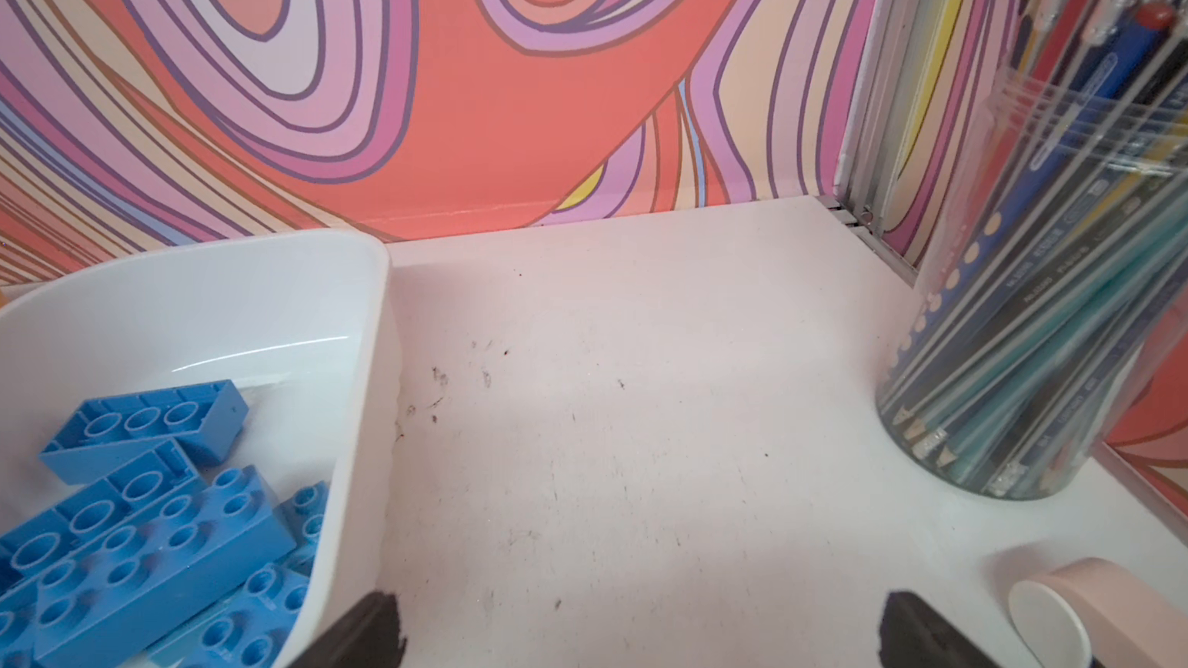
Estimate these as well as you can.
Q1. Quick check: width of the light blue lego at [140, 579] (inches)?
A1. 1.6

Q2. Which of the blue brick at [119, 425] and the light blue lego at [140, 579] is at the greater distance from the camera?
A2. blue brick

